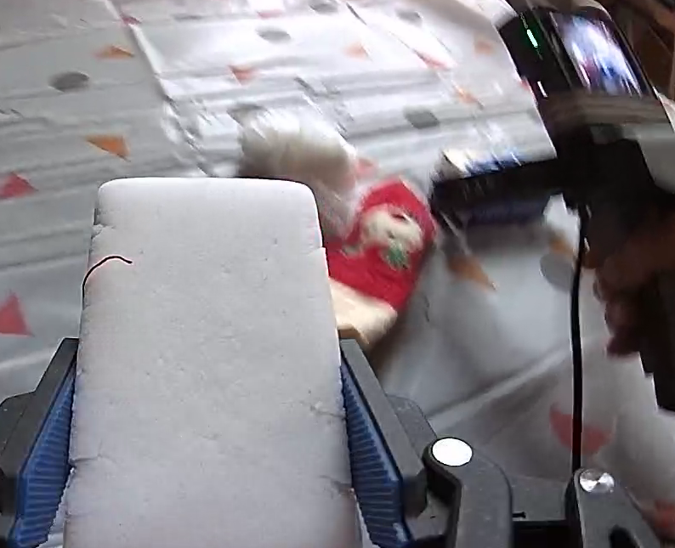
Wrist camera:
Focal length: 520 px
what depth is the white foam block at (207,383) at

approximately 101 mm

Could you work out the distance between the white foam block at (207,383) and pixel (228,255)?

approximately 33 mm

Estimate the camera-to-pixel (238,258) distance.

approximately 120 mm

